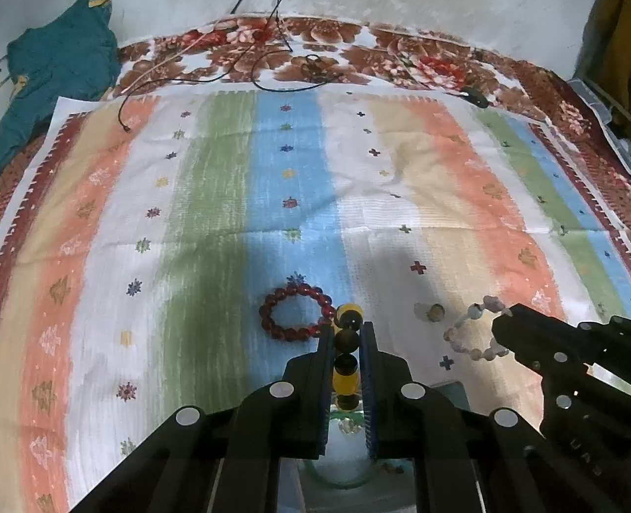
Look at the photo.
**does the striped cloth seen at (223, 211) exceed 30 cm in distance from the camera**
Yes.

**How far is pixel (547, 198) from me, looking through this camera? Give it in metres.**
0.464 m.

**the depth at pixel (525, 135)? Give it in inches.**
23.6 in.

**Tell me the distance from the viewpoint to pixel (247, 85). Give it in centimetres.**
57.5 cm.

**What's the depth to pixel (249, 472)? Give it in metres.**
0.048 m.

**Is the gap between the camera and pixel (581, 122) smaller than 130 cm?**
Yes.

